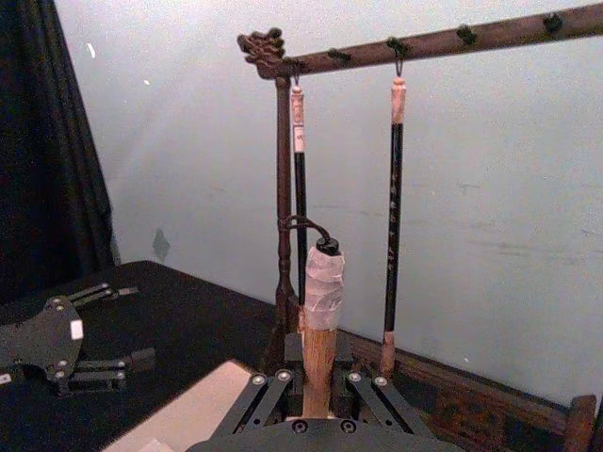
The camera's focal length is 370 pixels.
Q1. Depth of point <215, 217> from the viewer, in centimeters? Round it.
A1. 65 centimeters.

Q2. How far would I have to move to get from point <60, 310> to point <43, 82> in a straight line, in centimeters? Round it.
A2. That's roughly 67 centimeters.

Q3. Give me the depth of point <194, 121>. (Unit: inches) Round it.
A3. It's roughly 24 inches from the lens.

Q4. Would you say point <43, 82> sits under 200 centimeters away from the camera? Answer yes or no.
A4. yes

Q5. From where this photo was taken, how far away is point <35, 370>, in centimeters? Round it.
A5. 28 centimeters.

